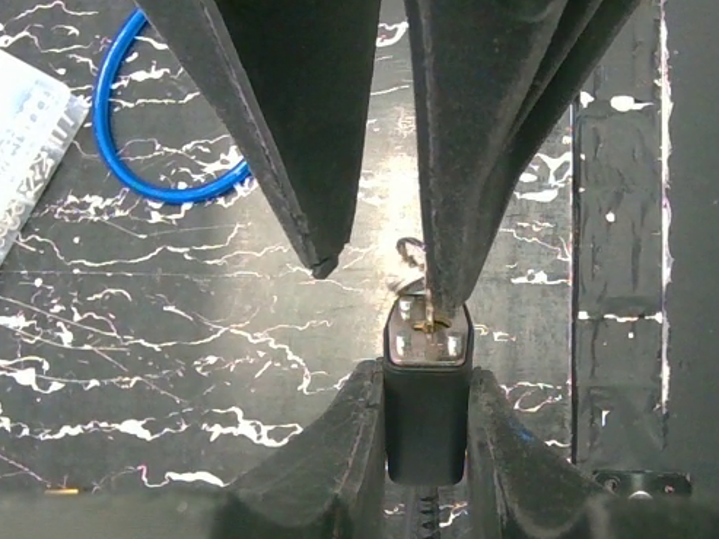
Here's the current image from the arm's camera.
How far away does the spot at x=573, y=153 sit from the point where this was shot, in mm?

477 millimetres

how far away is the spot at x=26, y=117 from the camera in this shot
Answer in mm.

553 millimetres

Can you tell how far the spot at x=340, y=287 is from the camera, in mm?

502 millimetres

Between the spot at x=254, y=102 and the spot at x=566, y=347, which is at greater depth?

the spot at x=566, y=347

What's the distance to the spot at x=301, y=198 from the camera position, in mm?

117 millimetres

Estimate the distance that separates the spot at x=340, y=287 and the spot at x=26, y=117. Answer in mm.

294 millimetres

